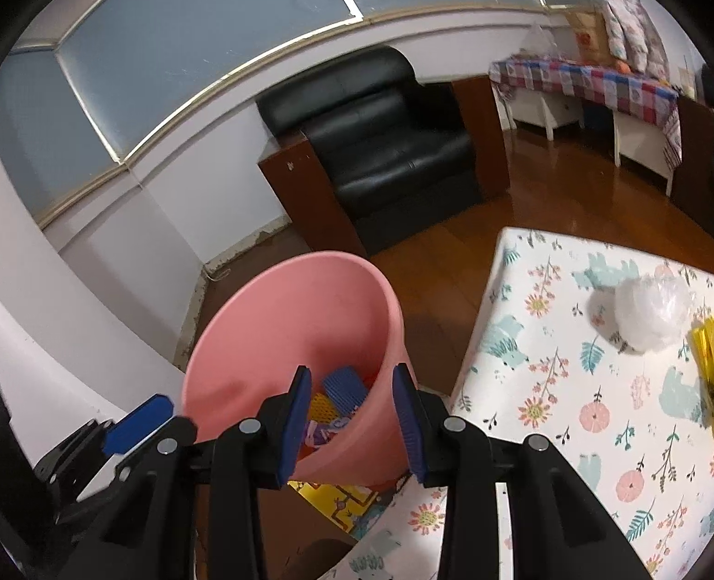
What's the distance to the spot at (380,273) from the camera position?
22.3 cm
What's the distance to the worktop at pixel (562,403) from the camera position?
13.3 cm
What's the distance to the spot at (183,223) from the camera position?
148.3 cm
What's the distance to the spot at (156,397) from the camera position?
13.5 cm
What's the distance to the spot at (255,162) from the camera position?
140.8 cm
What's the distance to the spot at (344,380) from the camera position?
35.8 cm
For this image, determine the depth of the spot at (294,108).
111.8 cm
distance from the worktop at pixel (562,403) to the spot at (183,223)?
186.9 cm
